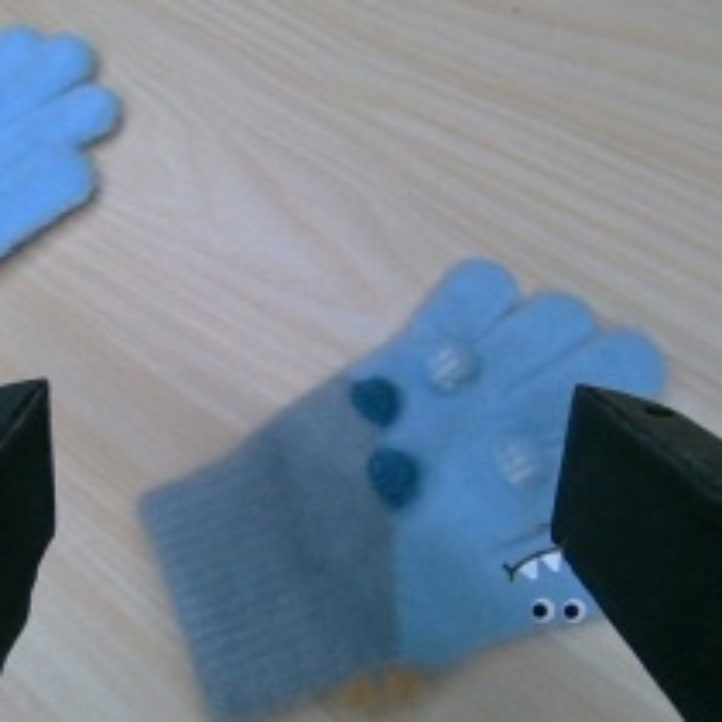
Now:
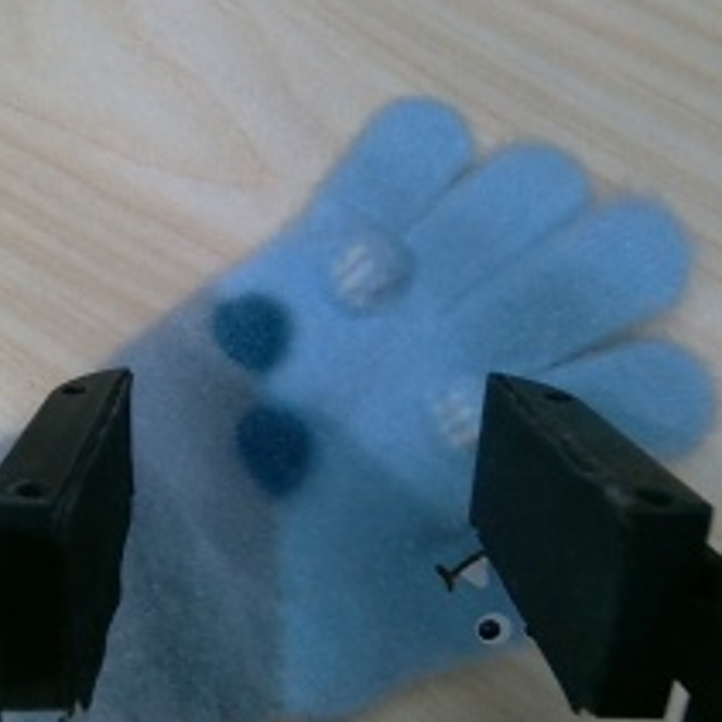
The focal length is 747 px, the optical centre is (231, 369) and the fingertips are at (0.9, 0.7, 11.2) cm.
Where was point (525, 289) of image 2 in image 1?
[556, 383]
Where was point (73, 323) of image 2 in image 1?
[241, 395]
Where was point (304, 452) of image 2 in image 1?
[412, 481]
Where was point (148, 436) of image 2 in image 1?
[301, 468]
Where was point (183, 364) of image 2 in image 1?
[327, 421]
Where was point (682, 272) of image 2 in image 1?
[660, 377]
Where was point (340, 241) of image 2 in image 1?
[433, 346]
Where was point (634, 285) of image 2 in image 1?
[629, 384]
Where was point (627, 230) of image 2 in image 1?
[622, 350]
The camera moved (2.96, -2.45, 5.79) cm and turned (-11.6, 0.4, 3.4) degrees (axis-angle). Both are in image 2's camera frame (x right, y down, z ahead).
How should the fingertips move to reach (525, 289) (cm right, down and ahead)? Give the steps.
Match in image 1: (556, 383)
Lens distortion: small
Corrected for the turn = (556, 383) rotated by (11.6, -0.4, -3.4) degrees = (552, 211)
Disparity in y = 211 - 289 = -78 px
Pixels from centre = 211 - 369 = -158 px
Depth = (focal length × move down - pixels from centre × move ahead) / disparity = (747 × (-2.45) - (-158) × 5.79) / (-78) = (-1830.15 - (-914.82)) / (-78) = -915.33 / (-78) = 11.7 cm
Right of the camera = (x - centre x) × depth / focal length = (525 - 231) × 11.7 / 747 = 4.6 cm
Down from the camera = (y - centre y) × depth / focal length = (289 - 369) × 11.7 / 747 = -1.3 cm
Offset = (right, down, depth) - fingertips = (4.6, -1.3, 11.7) - (0.9, 0.7, 11.2) = (3.7, -2.0, 0.5) cm
If I closed now, would that point be between the fingertips? maybe
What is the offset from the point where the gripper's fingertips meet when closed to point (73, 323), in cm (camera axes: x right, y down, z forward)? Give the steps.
Match in image 1: (241, 395)
Lens distortion: small
Corrected for the turn = (241, 395) rotated by (11.6, -0.4, -3.4) degrees = (233, 242)
Disparity in x = 233 - 73 = 160 px
Pixels from centre = 233 - 231 = 2 px
Depth = (focal length × move right - pixels from centre × move ahead) / disparity = (747 × 2.96 - 2 × 5.79) / 160 = (2211.12 - 11.58) / 160 = 2199.54 / 160 = 13.7 cm
Right of the camera = (x - centre x) × depth / focal length = (73 - 231) × 13.7 / 747 = -2.9 cm
Down from the camera = (y - centre y) × depth / focal length = (323 - 369) × 13.7 / 747 = -0.8 cm
Offset = (right, down, depth) - fingertips = (-2.9, -0.8, 13.7) - (0.9, 0.7, 11.2) = (-3.8, -1.5, 2.5) cm
If I closed now, would that point be between the fingertips? no
